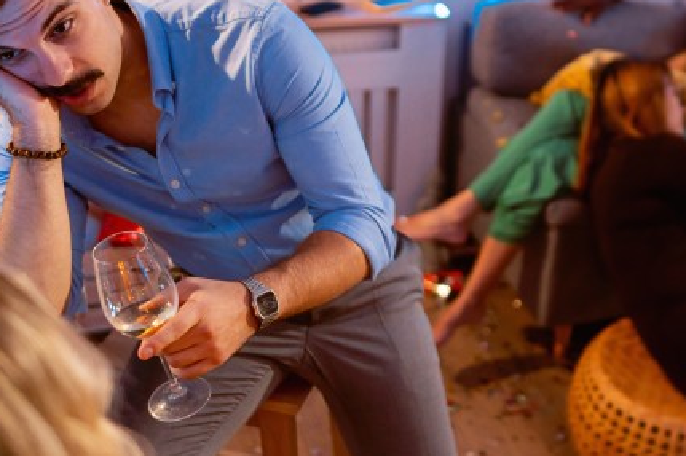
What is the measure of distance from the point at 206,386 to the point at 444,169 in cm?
201

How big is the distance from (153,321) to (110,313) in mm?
54

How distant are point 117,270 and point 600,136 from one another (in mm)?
1339

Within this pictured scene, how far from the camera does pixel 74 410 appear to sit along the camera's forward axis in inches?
26.1

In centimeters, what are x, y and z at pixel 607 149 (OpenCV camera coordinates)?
(63, -19, 213)

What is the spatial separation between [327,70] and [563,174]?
1.07 meters

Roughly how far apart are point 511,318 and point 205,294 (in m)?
1.74

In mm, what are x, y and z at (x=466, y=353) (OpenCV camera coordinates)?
(364, 367, 2611)

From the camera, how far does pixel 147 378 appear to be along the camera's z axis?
143 centimetres

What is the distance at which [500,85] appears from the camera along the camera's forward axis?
284cm

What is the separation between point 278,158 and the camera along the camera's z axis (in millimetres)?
1462

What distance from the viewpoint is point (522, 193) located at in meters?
2.34

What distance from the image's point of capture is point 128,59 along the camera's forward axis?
1436mm

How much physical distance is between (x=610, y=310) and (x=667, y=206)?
0.65m

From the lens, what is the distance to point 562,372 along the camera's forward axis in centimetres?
254

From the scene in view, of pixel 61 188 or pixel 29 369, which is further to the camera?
pixel 61 188

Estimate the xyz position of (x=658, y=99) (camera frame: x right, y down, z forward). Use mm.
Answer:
(708, -289, 1982)

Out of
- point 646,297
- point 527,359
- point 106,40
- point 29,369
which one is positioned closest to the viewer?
point 29,369

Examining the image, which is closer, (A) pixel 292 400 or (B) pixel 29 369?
(B) pixel 29 369

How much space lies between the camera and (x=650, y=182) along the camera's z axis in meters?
1.90

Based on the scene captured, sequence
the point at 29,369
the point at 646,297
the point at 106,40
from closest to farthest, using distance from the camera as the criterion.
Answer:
the point at 29,369 → the point at 106,40 → the point at 646,297

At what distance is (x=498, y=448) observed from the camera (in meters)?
2.25

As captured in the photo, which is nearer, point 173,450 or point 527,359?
point 173,450
